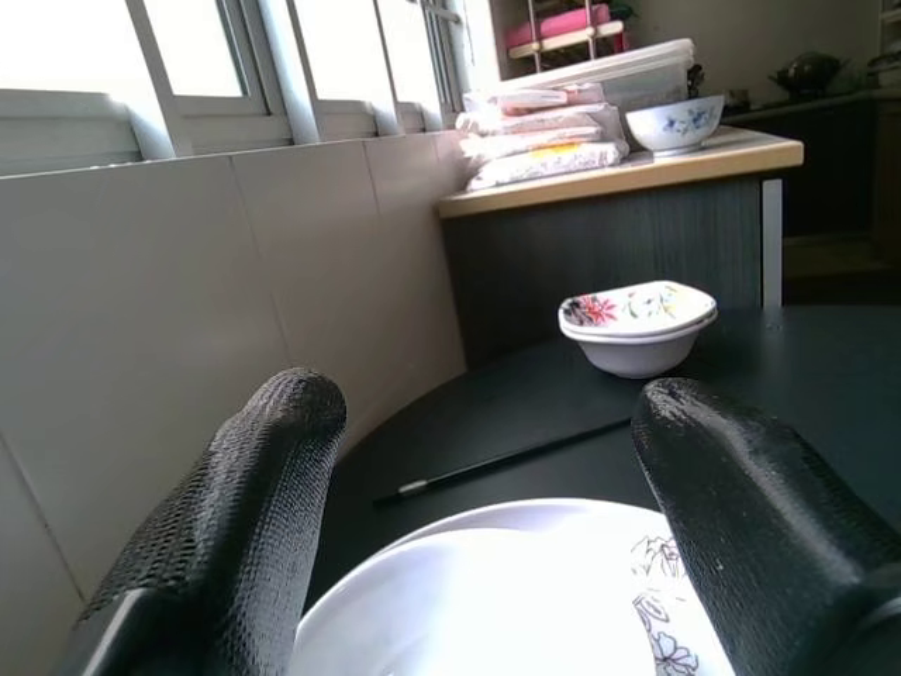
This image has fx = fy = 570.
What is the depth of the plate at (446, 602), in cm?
23.1
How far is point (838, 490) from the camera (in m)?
0.062
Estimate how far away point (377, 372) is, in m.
0.571
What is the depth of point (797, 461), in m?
0.066
